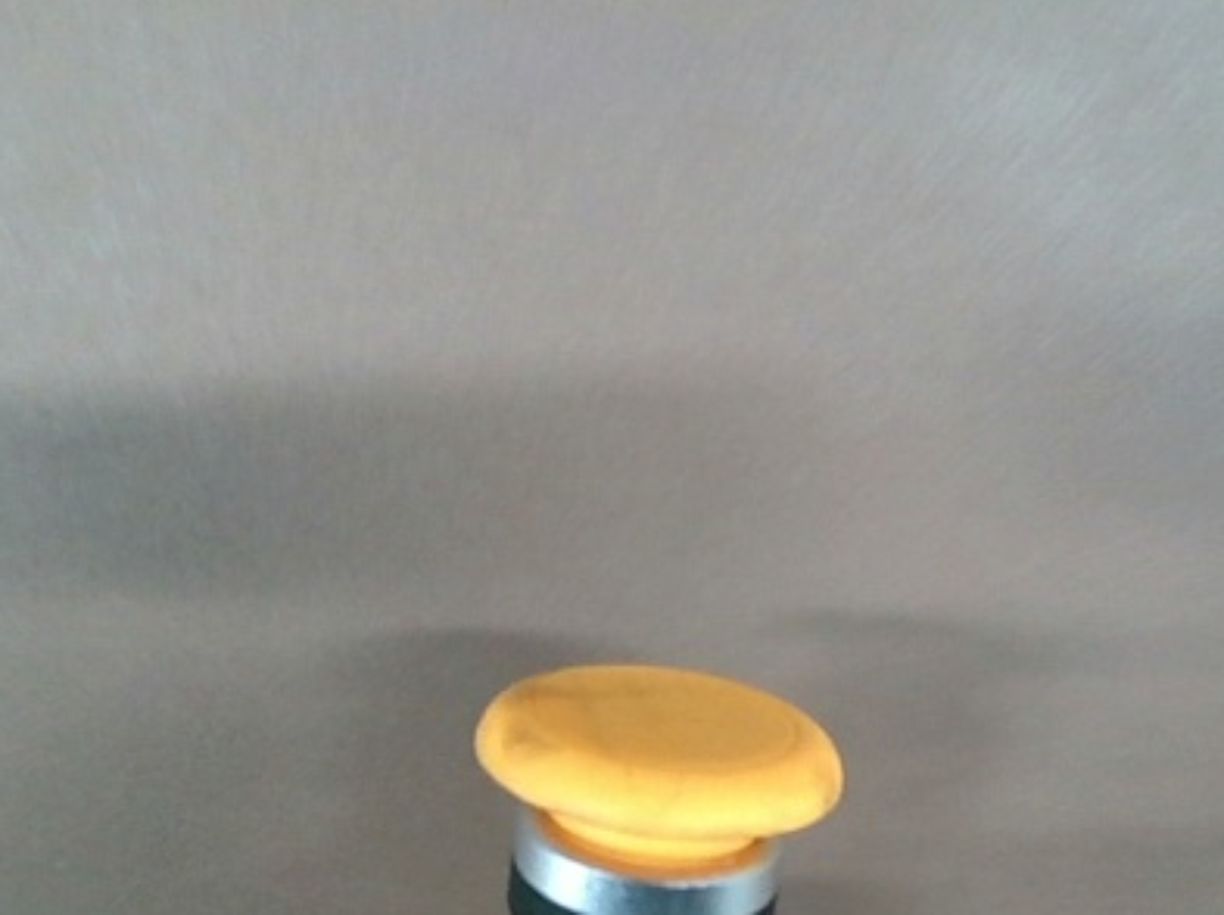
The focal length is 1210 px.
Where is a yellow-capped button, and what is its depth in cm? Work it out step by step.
Position in the image: (661, 767)
Opposite edges: (479, 754), (839, 780)
Apparent size = √((839 - 479)² + (780 - 754)²) = 361 px
Real size ≈ 3.8 cm
Depth = focal length · real size / apparent size = 1210 · 3.8 / 361 = 12.7 cm
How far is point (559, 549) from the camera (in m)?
0.19
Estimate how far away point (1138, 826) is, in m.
0.20
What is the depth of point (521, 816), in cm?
13.1
